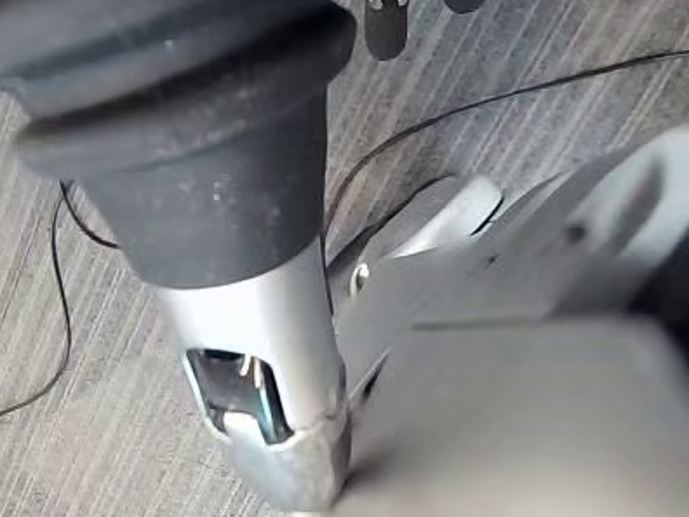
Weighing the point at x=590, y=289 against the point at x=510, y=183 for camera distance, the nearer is the point at x=590, y=289.
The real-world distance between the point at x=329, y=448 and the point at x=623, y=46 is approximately 613 mm.
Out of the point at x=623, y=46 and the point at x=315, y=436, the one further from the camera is the point at x=623, y=46.
